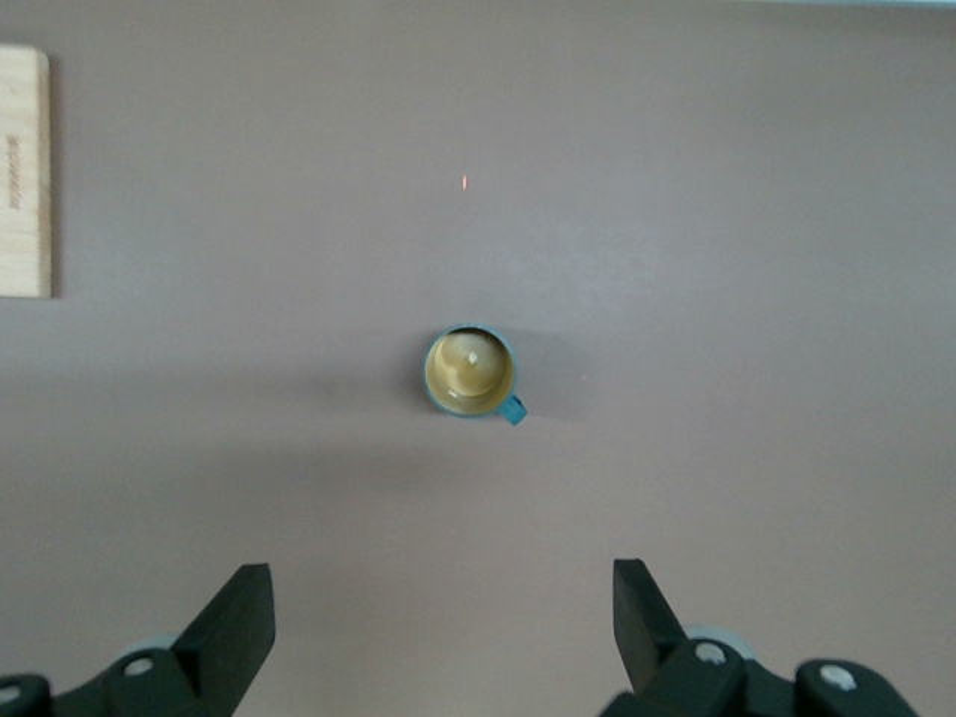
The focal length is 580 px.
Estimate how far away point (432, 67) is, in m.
0.57
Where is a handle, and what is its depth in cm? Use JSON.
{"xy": [513, 410], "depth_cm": 57.3}
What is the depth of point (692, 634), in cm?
61.8
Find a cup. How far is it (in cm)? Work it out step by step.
Location: (469, 372)
Opposite edges: (471, 417), (484, 325)
Apparent size = √((484 - 471)² + (417 - 325)²) = 93 px
Physical size ≈ 9.2 cm
Distance from the camera = focal length × physical size / apparent size = 580 × 9.2 / 93 = 57.4 cm
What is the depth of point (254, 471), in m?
0.60
